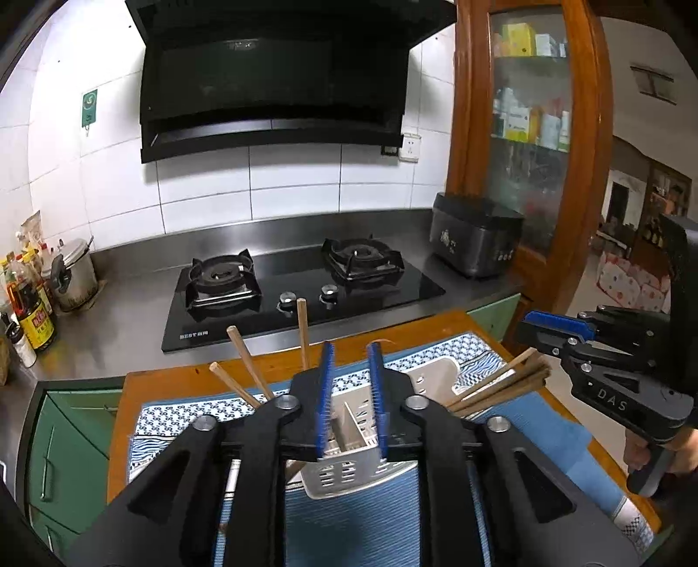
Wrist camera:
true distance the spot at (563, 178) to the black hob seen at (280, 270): 101.3 centimetres.
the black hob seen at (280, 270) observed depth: 81.2 centimetres.
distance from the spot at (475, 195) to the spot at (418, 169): 26.5 centimetres.
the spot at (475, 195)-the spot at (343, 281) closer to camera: The spot at (343, 281).
